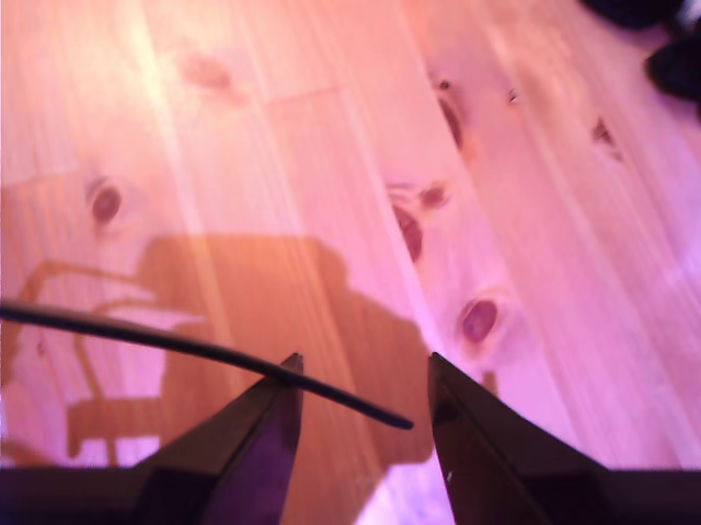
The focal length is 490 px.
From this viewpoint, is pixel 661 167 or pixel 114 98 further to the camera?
pixel 661 167

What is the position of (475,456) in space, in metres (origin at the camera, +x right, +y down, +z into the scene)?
(0.022, 0.036, 0.094)

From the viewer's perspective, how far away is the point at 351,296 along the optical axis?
241 mm

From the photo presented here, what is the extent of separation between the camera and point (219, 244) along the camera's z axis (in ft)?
0.780

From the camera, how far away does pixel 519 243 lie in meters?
0.265

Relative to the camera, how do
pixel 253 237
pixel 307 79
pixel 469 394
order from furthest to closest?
pixel 307 79, pixel 253 237, pixel 469 394

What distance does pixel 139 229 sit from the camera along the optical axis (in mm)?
234

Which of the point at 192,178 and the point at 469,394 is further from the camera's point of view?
the point at 192,178

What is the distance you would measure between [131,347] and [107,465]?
48 millimetres

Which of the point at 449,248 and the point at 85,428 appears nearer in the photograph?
the point at 85,428

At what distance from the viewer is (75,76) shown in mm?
250

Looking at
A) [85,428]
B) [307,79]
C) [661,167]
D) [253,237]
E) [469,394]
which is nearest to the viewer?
[469,394]

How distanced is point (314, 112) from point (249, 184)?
55mm

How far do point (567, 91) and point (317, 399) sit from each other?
0.761 feet

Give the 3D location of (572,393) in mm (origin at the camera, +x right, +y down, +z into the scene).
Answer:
(106, 63, 246)

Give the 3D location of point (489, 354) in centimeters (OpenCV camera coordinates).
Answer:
(6.5, 4.4, 24.5)

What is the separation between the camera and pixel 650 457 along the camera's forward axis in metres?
0.244

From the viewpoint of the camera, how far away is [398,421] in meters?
0.228

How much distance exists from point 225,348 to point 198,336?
0.53 inches

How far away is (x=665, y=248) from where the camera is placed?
27.9 centimetres

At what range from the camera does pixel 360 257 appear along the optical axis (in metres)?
0.248

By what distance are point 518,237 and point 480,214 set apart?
0.024m

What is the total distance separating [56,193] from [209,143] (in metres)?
0.074
